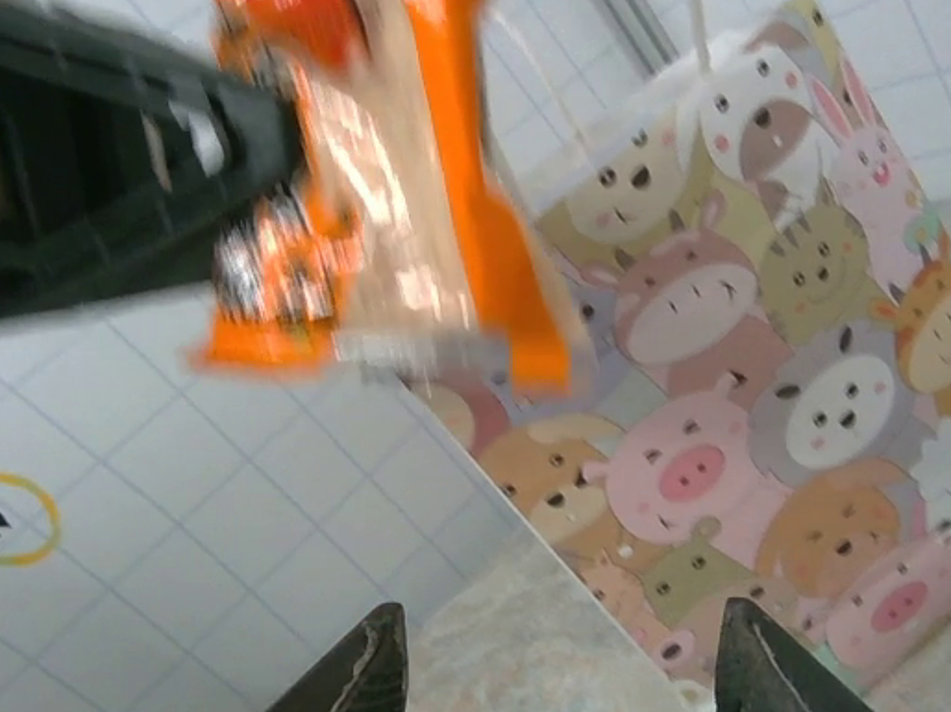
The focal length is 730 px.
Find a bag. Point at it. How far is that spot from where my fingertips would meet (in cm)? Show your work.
Where the fingertips would meet: pixel (564, 641), depth ~ 9.5 cm
Bag: pixel (811, 435), depth ~ 27.5 cm
Ahead = object depth - fingertip depth = 27.5 - 9.5 = 18.0 cm
Right of the fingertips ~ 9.8 cm
Down from the fingertips ~ -1.2 cm
Distance = sqrt(ahead**2 + right**2 + down**2) = sqrt(18.0**2 + 9.8**2 + (-1.2)**2) = 20.5 cm
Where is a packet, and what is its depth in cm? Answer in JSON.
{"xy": [396, 263], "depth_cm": 11.3}
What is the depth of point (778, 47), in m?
0.243
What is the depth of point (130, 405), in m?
0.595
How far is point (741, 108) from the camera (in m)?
0.239
